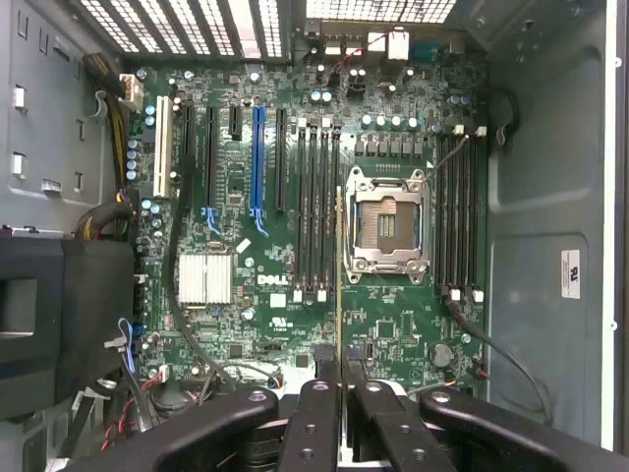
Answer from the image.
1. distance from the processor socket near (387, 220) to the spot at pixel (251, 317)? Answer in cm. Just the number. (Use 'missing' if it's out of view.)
14.9
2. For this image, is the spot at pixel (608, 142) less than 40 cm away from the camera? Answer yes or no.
yes
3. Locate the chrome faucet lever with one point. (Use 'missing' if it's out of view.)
missing
